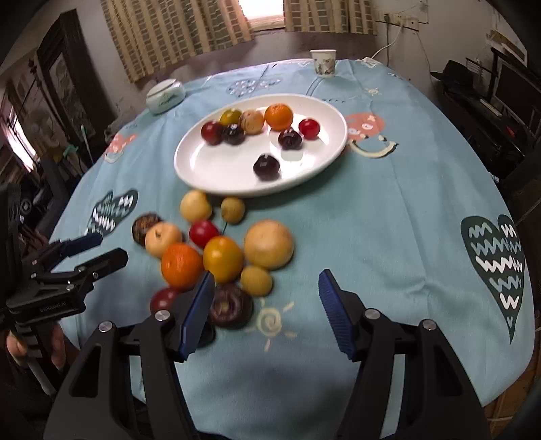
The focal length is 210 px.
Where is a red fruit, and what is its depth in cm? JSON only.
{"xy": [202, 231], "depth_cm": 20.1}
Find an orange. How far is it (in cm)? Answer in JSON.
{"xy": [181, 260], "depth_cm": 17.7}
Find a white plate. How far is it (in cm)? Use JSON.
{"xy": [222, 170], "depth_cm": 27.9}
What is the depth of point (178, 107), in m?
0.52
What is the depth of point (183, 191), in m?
0.28
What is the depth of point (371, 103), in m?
0.33
